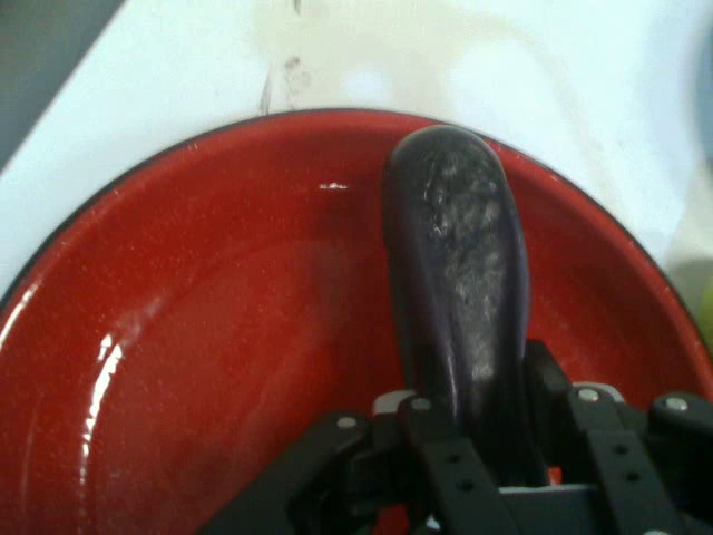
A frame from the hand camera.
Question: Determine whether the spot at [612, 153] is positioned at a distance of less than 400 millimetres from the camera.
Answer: yes

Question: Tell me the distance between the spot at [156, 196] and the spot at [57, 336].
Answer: 5.4 centimetres

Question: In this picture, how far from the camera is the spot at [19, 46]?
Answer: 27.3 centimetres

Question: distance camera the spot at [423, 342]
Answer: 17.2 centimetres

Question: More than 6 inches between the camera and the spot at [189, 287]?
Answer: yes

